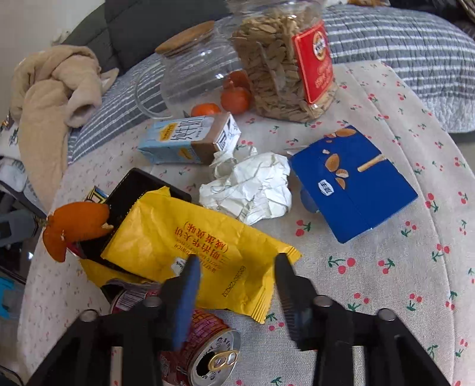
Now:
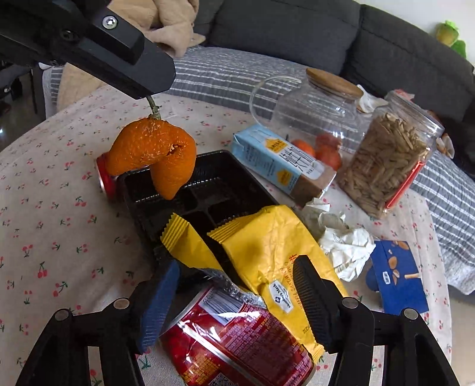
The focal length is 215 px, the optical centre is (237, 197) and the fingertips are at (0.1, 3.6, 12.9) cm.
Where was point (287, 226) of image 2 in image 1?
[158, 208]
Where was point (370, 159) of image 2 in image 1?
[261, 72]
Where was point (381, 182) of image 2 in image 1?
[283, 85]
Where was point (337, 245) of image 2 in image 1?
[218, 196]
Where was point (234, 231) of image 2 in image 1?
[111, 242]
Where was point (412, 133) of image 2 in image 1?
[261, 18]
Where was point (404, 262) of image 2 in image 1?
[352, 153]
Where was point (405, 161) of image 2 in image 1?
[282, 48]
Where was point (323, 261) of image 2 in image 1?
[206, 220]
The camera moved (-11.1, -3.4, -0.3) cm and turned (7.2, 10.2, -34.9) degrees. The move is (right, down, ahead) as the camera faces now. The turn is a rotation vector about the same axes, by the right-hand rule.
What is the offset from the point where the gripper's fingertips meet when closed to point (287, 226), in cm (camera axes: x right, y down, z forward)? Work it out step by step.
Same point in image 1: (158, 208)
Lens distortion: small
With the camera's turn undone = (158, 208) rotated by (-7.2, -10.2, 34.9) degrees = (114, 172)
Shift in x = 114 − 287 = -173 px
Pixels from centre = 114 − 237 = -123 px
Depth = (focal length × move right − pixels from centre × move ahead) ÷ shift = (215 × (-11.1) − (-123) × (-0.3)) ÷ (-173) = (-2386.5 − 36.9) ÷ (-173) = -2423.4 ÷ (-173) = 14.0 cm
Right of the camera = (x − centre x) × depth ÷ focal length = (287 − 237) × 14.0 ÷ 215 = 3.3 cm
Down from the camera = (y − centre y) × depth ÷ focal length = (226 − 197) × 14.0 ÷ 215 = 1.9 cm
Offset = (right, down, depth) − fingertips = (3.3, 1.9, 14.0) − (0.1, 3.6, 12.9) = (3.2, -1.7, 1.1) cm
If I closed now, would that point be between the fingertips? maybe
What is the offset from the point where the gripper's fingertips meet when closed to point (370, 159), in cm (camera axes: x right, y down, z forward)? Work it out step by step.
Same point in image 1: (261, 72)
Lens distortion: too large to triangulate
Estimated depth ≈ 22.2 cm
Right of the camera ≈ 16.2 cm
Down from the camera ≈ -4.7 cm
Offset = (right, down, depth) − fingertips = (16.2, -4.7, 22.2) − (0.1, 3.6, 12.9) = (16.1, -8.3, 9.3) cm
If I closed now, would that point be between the fingertips? no
